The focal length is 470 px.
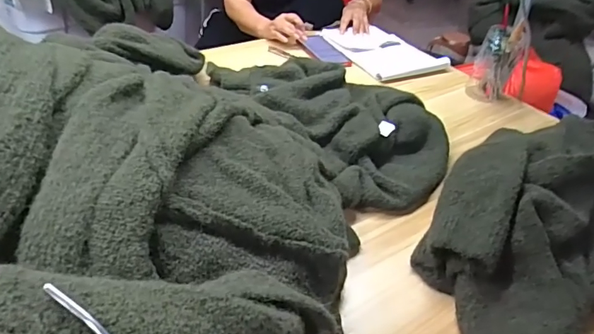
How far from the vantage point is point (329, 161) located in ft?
2.44

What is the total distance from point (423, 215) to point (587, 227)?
0.21 metres

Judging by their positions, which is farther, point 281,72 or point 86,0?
point 86,0

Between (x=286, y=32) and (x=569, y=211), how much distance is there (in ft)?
2.51

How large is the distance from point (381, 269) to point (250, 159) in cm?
25.7

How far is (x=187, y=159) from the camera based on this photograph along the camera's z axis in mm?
452

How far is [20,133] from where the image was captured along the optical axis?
40.4 cm

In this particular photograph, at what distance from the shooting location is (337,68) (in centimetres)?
85.6

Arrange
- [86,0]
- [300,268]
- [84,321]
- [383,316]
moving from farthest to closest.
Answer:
[86,0]
[383,316]
[300,268]
[84,321]

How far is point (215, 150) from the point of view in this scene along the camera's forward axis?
1.581 ft

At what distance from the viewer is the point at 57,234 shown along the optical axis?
0.37 m

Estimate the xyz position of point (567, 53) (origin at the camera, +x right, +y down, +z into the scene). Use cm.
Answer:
(71.3, -30.0, 124.7)

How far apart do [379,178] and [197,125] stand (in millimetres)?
352

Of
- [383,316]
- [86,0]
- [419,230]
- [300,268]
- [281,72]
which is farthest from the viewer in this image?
[86,0]

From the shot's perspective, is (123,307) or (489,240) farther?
(489,240)

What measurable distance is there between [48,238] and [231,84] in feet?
1.70

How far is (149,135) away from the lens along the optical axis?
1.421ft

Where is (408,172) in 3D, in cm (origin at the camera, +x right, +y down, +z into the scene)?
(18.1, 0.9, 76.3)

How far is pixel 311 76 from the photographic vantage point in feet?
2.73

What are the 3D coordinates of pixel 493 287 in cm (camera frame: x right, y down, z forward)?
(24.5, 15.1, 58.9)

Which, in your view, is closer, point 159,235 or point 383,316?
point 159,235

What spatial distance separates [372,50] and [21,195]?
927 mm

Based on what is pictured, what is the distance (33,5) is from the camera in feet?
4.12
